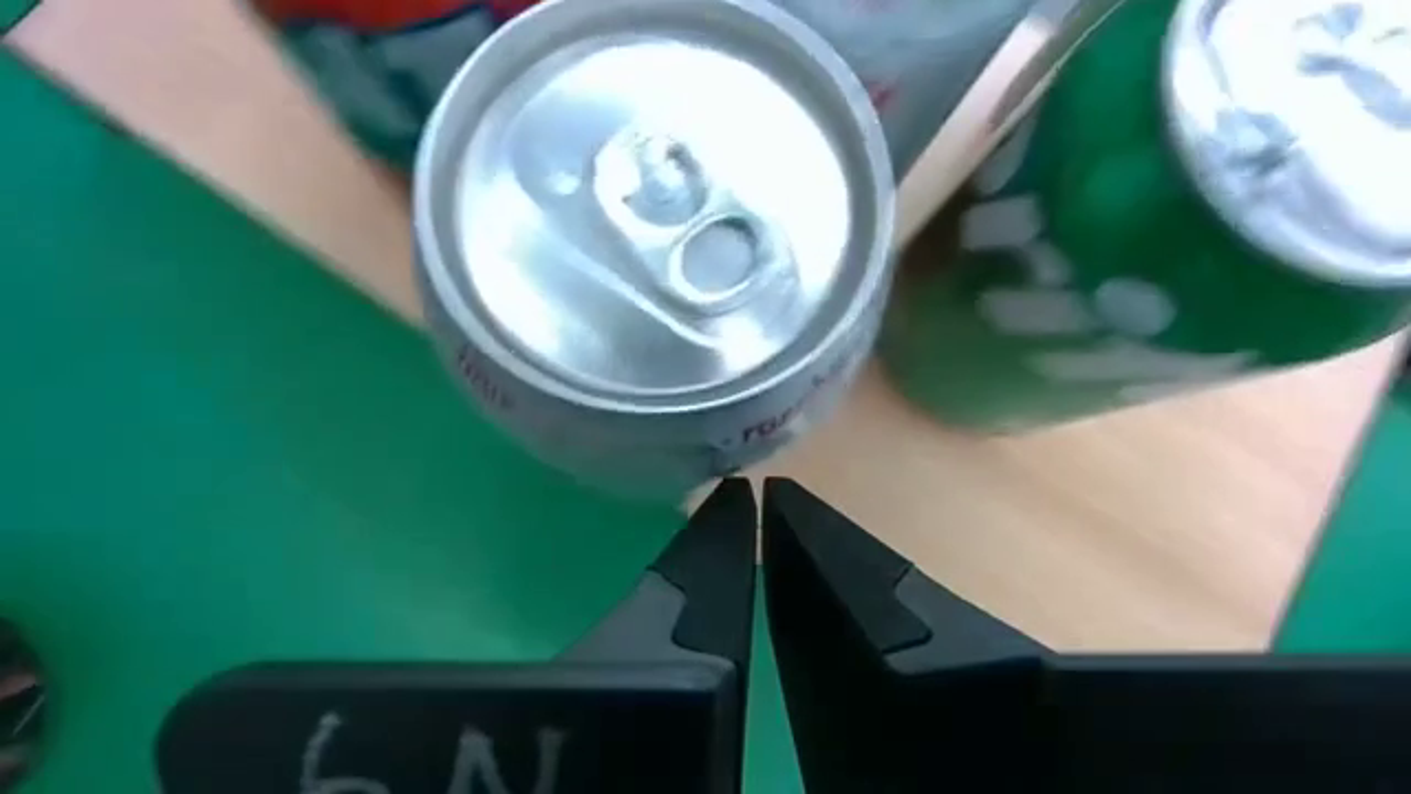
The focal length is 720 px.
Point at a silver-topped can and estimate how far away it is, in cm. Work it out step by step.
Pixel: (653, 190)
Endpoints: (417, 248), (889, 248)
Apparent size = 889 − 417 = 472 px
Actual size ≈ 5.5 cm
Distance from the camera = focal length × actual size ÷ apparent size = 720 × 5.5 ÷ 472 = 8.4 cm
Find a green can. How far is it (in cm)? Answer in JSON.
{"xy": [1162, 254], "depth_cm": 9.6}
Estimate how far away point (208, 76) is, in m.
0.208
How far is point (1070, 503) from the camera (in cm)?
20.3
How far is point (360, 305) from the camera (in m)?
0.245
